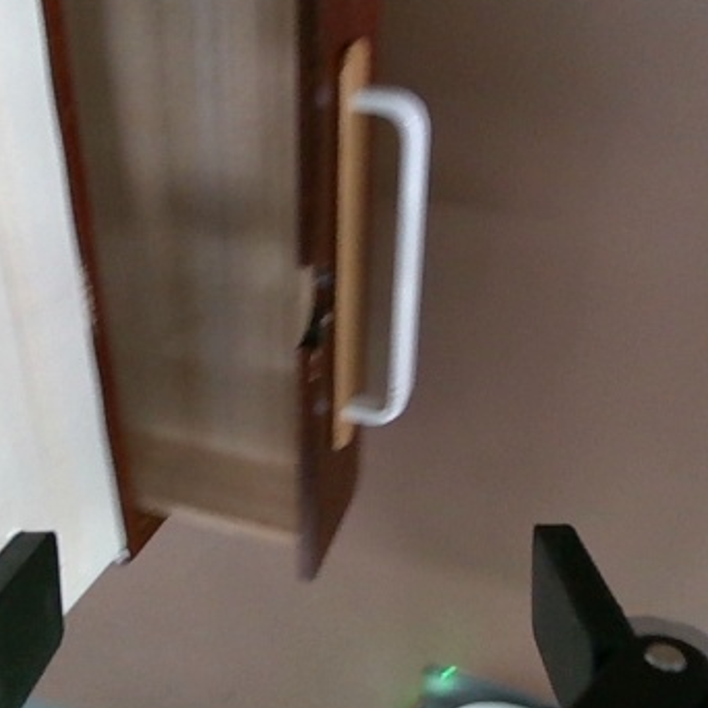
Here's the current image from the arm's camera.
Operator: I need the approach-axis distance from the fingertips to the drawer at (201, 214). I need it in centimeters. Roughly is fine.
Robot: 22 centimeters
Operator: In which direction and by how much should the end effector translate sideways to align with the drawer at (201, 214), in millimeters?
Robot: left 55 millimeters
